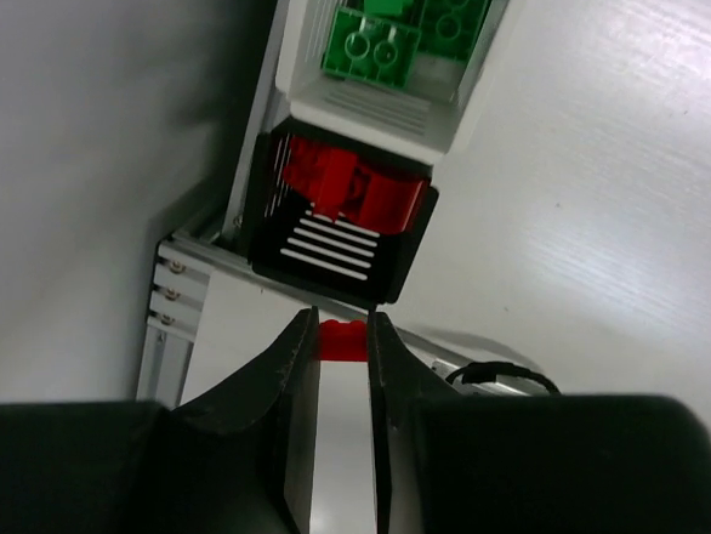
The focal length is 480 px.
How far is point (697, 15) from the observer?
0.243 m

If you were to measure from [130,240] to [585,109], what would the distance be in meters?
0.337

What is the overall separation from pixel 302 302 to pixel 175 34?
209 millimetres

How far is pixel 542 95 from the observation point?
276 millimetres

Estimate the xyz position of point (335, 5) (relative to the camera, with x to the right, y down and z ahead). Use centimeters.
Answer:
(-1.0, -12.6, 22.7)

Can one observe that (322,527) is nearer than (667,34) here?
No

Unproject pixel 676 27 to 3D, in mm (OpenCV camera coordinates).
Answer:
(172, -129, 247)

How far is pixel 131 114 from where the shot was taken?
0.308 meters

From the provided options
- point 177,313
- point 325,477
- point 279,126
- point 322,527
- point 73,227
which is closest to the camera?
point 279,126

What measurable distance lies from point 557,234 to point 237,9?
0.304 meters

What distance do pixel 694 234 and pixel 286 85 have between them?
0.905 feet

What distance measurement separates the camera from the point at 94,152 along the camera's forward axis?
0.940ft

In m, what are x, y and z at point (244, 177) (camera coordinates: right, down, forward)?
(-0.087, -0.070, 0.373)

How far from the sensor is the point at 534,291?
0.344 metres

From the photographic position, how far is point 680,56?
253 mm

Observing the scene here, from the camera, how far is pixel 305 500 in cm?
10.0

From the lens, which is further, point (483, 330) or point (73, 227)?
point (483, 330)

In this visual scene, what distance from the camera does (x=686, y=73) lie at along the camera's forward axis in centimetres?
25.7

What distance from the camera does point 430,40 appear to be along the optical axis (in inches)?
10.03

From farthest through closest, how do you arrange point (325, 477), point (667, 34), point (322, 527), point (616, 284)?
point (322, 527) → point (325, 477) → point (616, 284) → point (667, 34)

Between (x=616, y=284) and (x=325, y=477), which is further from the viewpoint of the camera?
(x=325, y=477)

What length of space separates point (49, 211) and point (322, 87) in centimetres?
16.9

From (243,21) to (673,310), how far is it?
15.98 inches
